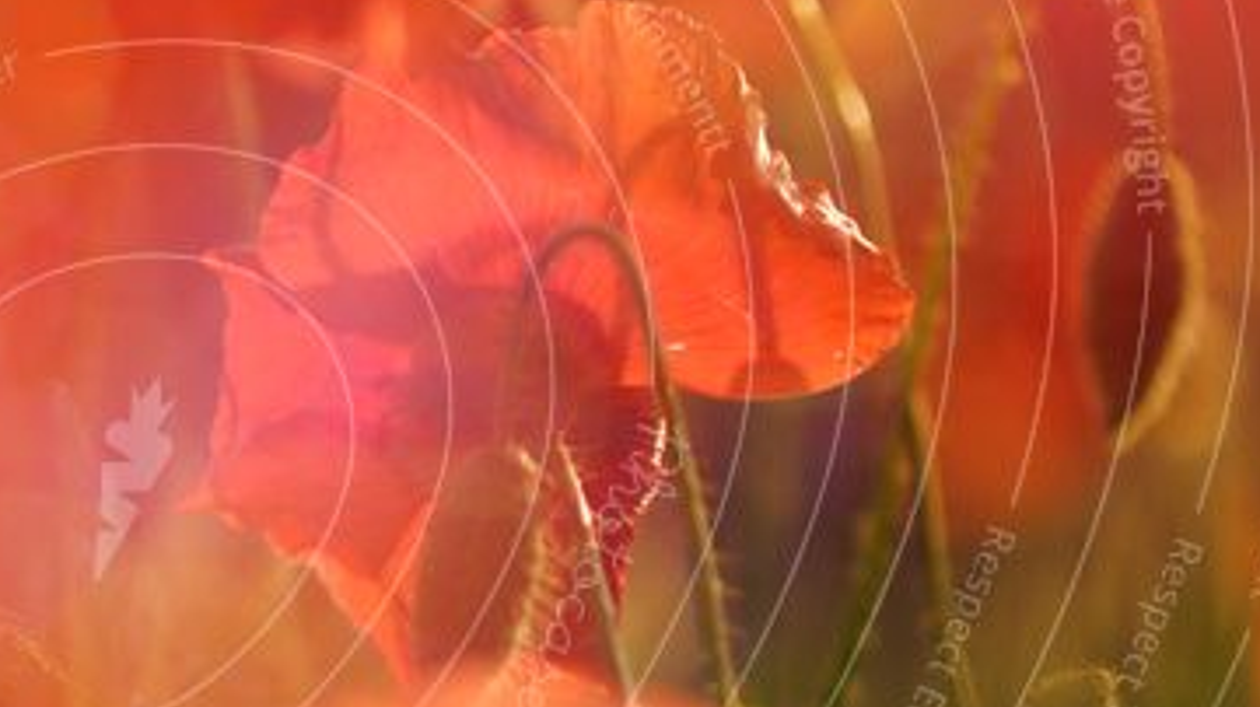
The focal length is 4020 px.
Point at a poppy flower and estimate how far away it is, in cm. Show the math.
Pixel: (509, 309)
Edge pixels: (215, 442), (782, 162)
Apparent span = √((782 - 215)² + (442 - 162)²) = 632 px
Actual span ≈ 5.8 cm
Depth = focal length · actual span / apparent span = 4020 · 5.8 / 632 = 36.9 cm
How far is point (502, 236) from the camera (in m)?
0.365
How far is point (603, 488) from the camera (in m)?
0.367
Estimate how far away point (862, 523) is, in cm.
37.0
